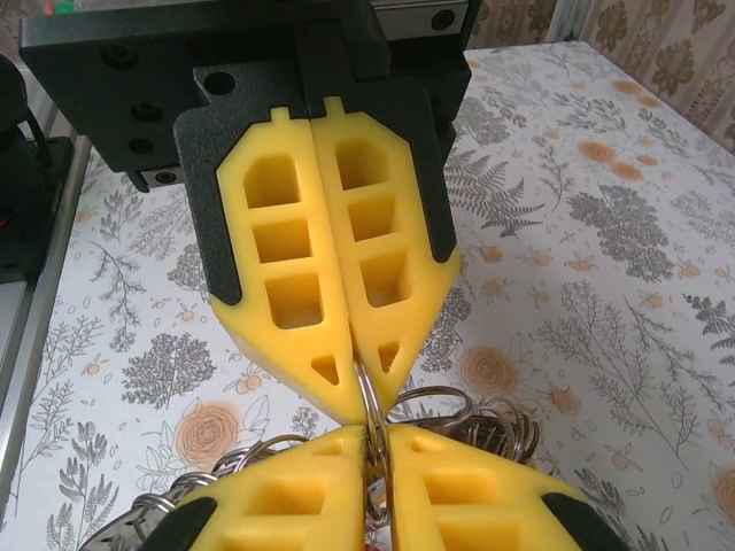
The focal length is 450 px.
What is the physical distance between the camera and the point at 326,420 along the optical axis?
0.966 ft

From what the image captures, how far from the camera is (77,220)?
0.408m

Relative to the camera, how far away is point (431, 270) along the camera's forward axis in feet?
0.305

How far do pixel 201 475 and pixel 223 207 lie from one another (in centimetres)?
21.9

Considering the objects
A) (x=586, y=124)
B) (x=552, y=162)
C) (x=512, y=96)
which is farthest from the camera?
(x=512, y=96)

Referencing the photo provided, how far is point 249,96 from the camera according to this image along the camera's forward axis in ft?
0.295

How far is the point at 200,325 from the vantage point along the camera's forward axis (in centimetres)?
34.0

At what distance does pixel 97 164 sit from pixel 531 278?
0.446 metres

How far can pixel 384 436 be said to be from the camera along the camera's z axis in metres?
0.088

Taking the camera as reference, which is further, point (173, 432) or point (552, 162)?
point (552, 162)

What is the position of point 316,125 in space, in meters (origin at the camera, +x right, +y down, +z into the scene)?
(-0.011, -0.030, 0.091)

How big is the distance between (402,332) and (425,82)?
7.8cm

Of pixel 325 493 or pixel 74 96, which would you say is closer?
pixel 325 493

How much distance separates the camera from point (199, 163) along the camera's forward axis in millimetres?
86

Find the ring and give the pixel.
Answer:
(370,402)

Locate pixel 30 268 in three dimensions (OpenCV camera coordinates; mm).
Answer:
(-278, -6, 362)

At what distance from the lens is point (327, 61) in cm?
9.2

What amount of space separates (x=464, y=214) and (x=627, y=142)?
248 millimetres
